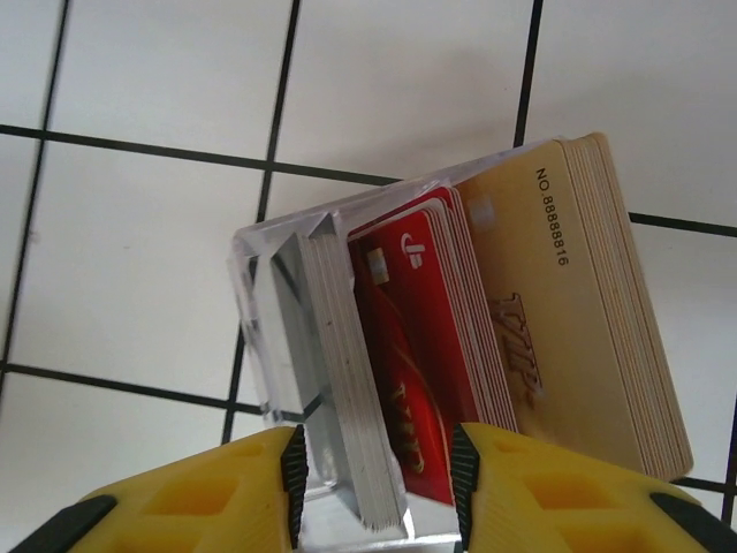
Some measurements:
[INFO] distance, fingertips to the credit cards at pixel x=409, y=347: 47 mm.
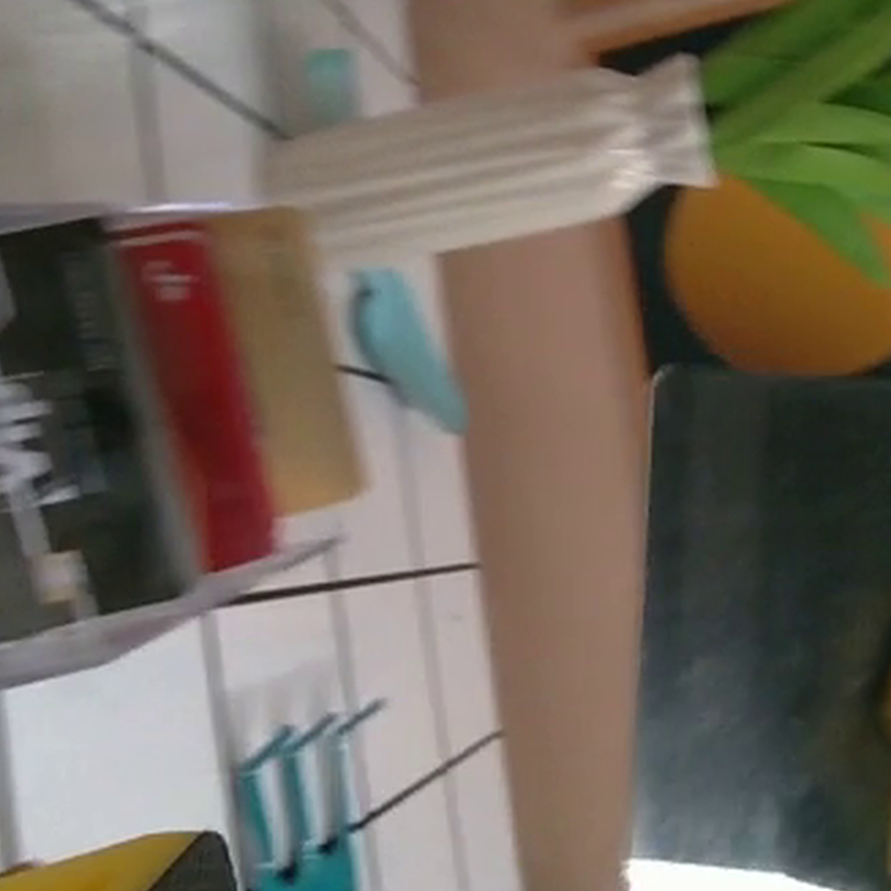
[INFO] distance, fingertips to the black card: 199 mm.
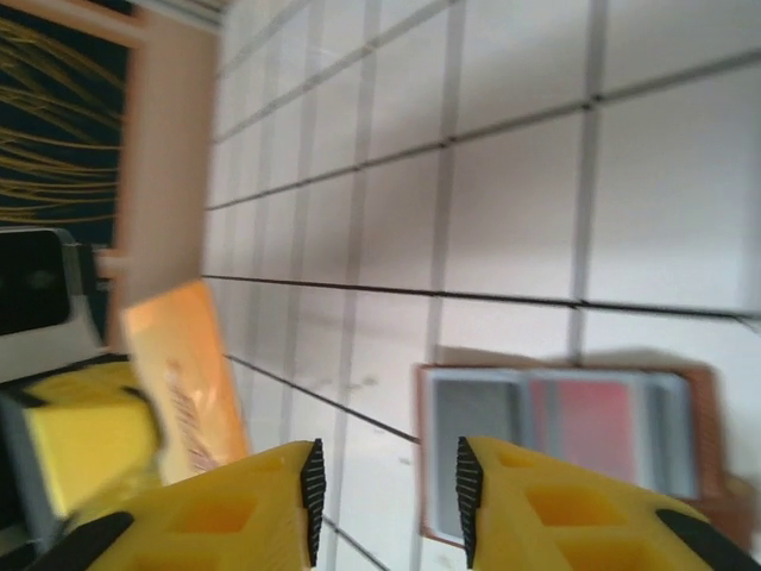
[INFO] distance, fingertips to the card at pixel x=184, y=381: 67 mm.
